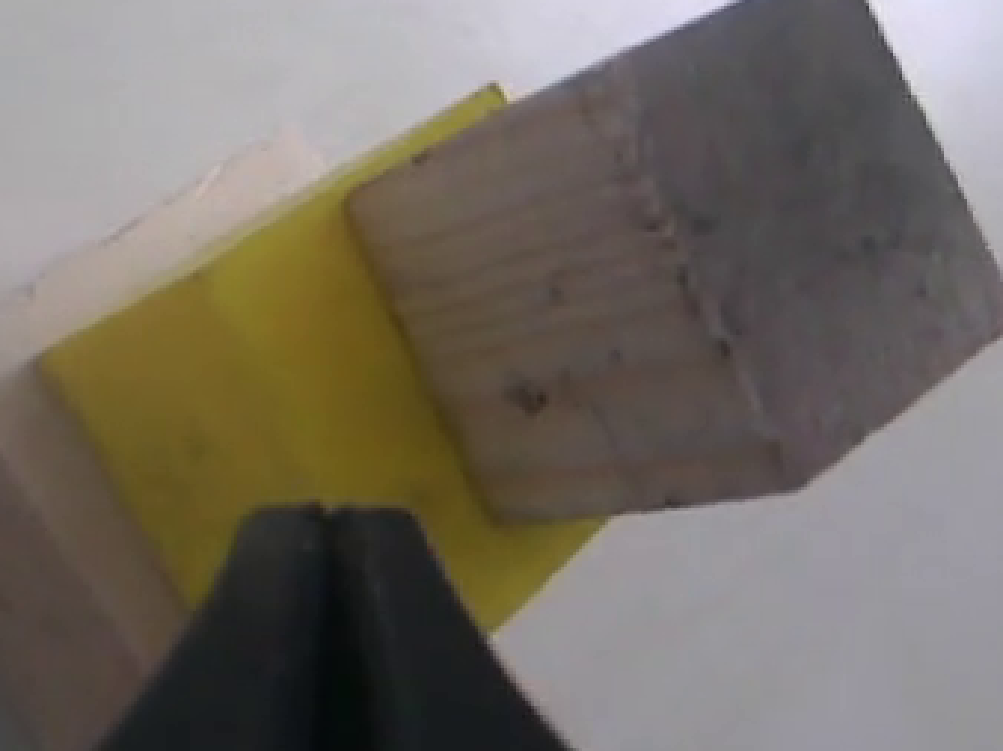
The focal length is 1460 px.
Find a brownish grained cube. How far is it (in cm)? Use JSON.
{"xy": [704, 262], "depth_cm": 15.0}
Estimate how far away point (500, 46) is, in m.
0.393
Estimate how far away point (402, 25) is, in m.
0.378
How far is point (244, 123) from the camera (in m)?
0.347
